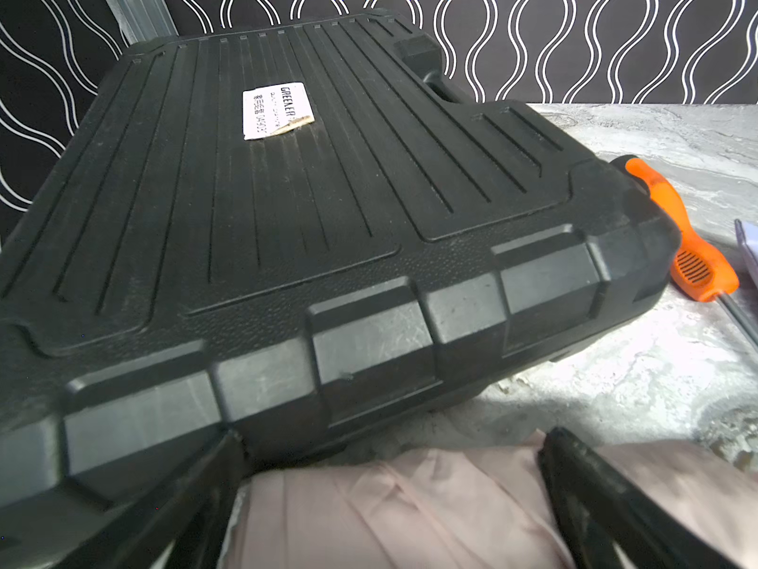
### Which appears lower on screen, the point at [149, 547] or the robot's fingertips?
the point at [149, 547]

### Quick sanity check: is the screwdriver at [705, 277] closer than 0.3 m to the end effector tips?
yes

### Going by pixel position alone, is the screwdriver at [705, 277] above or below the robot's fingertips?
above

